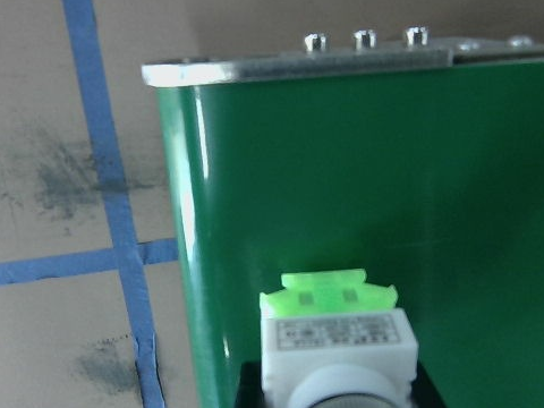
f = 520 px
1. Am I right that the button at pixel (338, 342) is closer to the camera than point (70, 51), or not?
yep
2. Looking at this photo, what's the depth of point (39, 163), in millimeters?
209 millimeters
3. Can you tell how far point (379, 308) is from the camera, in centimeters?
14.0 centimeters
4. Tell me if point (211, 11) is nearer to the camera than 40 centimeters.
yep
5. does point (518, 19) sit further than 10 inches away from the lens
nope
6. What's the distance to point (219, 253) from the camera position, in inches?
6.0 inches
